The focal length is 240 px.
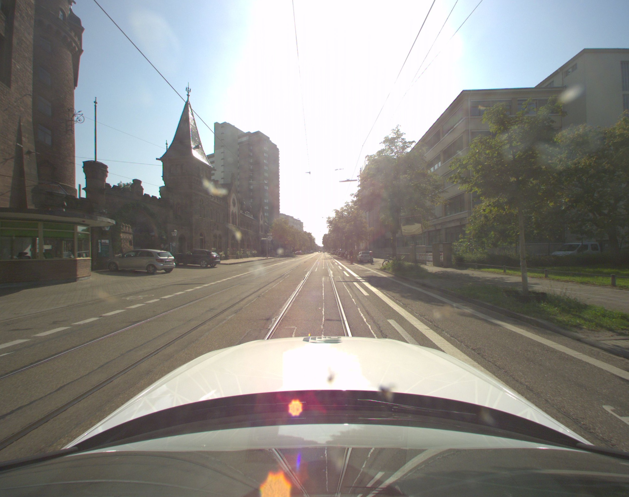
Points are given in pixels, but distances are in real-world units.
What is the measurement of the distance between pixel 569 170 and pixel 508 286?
30.5 ft

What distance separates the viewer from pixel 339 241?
7215cm

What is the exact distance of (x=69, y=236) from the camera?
11.3 metres

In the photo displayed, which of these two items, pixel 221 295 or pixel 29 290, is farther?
pixel 29 290

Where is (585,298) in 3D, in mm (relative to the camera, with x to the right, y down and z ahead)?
(7535, 1429, 6647)

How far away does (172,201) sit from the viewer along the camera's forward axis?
77.2 feet

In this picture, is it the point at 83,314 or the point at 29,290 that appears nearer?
the point at 83,314

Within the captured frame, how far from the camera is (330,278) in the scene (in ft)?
42.7

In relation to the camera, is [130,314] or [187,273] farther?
[187,273]

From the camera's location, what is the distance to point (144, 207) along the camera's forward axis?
20.6 metres

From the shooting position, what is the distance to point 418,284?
1087 cm

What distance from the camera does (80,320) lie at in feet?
18.3

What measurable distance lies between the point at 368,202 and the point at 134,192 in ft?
63.9

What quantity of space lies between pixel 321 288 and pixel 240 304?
3654 millimetres

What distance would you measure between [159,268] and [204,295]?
1001 centimetres

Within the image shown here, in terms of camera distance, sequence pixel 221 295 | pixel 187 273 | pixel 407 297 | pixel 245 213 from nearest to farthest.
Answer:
pixel 407 297 → pixel 221 295 → pixel 187 273 → pixel 245 213

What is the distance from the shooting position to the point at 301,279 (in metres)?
12.5

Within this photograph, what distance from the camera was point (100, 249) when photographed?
1677cm

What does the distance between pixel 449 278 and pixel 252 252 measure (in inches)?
1577

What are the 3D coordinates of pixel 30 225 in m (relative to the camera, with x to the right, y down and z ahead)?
(-12.56, -0.91, 10.24)

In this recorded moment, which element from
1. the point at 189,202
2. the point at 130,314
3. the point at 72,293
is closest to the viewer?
the point at 130,314

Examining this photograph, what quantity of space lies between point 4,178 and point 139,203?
27.3ft

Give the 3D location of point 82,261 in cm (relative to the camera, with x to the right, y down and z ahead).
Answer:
(-1194, 74, 1189)
